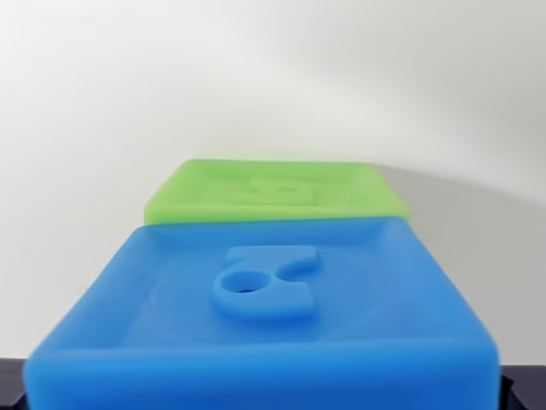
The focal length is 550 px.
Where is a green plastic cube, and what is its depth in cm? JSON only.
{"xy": [275, 192], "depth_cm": 12.9}
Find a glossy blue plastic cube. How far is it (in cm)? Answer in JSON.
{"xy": [264, 372], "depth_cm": 6.4}
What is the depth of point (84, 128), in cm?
15.5
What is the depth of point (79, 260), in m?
0.166
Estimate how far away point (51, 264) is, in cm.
16.6
